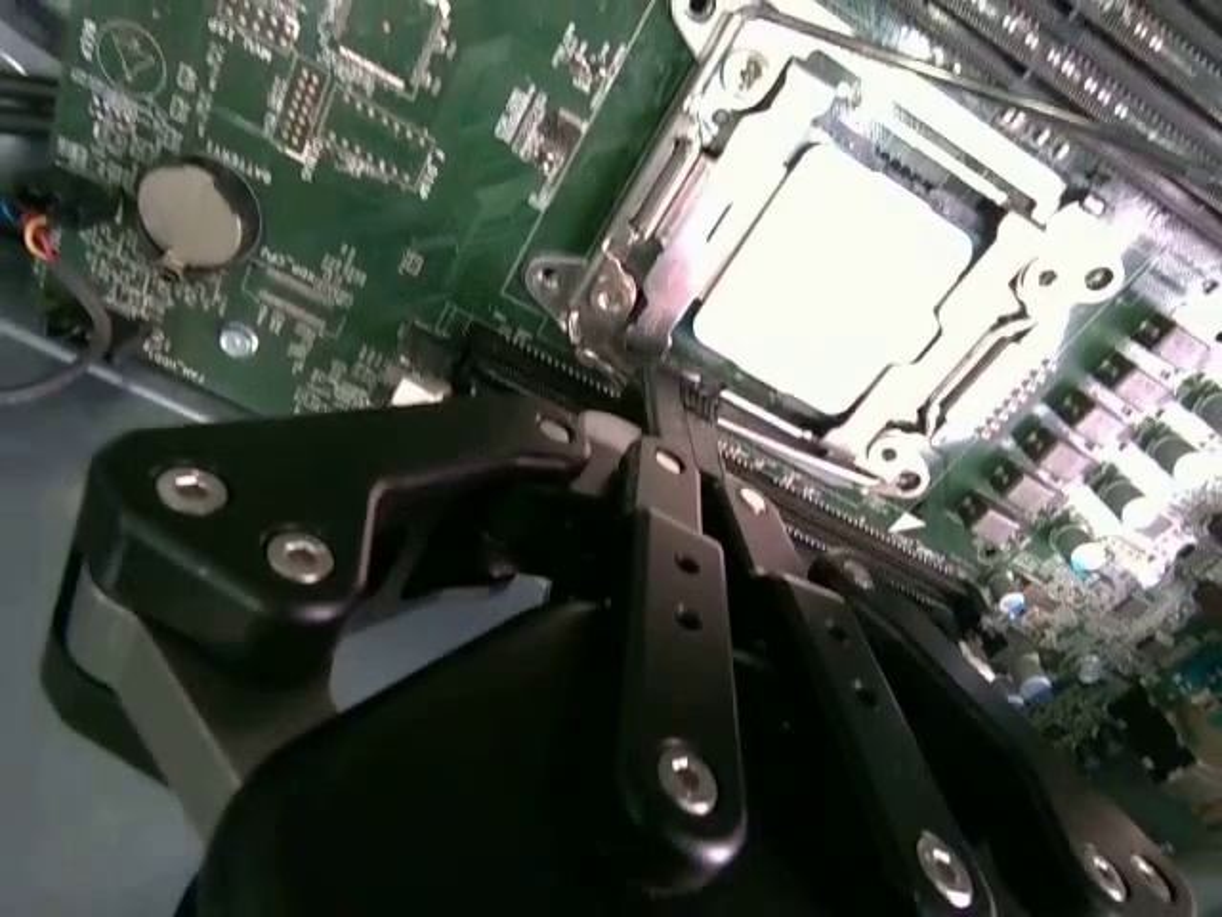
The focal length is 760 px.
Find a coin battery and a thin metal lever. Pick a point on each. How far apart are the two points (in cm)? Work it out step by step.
Coin battery: at (193, 214), depth: about 14.4 cm
Thin metal lever: at (917, 67), depth: about 12.9 cm
Difference across the image: about 13.5 cm
Depth difference = 14.4 - 12.9 = 1.5 cm
Total distance = sqrt(difference across the image^2 + depth difference^2) = sqrt(13.5^2 + 1.5^2) = 13.6 cm
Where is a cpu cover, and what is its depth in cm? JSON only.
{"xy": [1049, 237], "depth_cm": 14.1}
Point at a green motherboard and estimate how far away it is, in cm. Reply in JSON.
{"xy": [384, 230], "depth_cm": 15.0}
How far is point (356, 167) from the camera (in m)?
0.144
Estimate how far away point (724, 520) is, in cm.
11.8
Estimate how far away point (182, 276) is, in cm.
14.9
